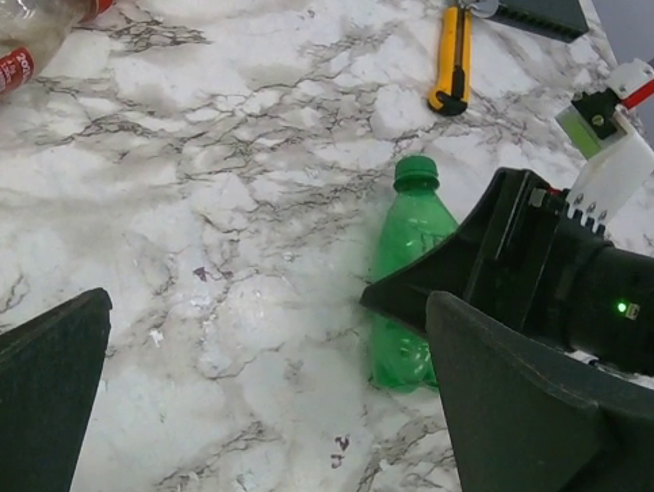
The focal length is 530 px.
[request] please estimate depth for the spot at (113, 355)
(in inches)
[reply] The depth is 10.9 inches.
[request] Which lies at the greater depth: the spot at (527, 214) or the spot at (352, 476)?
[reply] the spot at (352, 476)
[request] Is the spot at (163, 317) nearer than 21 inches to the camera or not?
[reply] yes
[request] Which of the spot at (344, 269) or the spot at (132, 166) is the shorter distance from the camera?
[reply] I'd say the spot at (132, 166).
